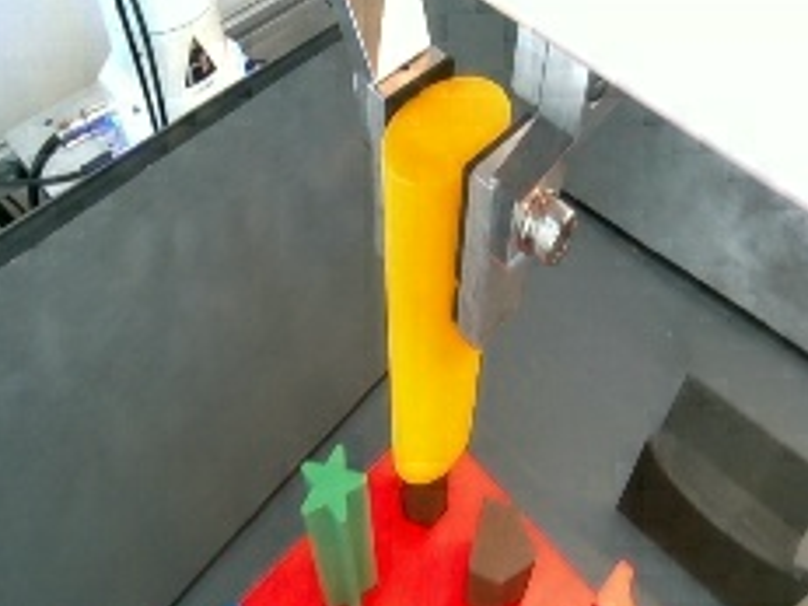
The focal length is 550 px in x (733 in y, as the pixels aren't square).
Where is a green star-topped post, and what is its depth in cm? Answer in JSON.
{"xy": [337, 506], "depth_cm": 28.0}
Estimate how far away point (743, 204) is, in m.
0.53
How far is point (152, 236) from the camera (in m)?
0.40
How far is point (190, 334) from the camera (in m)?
0.41
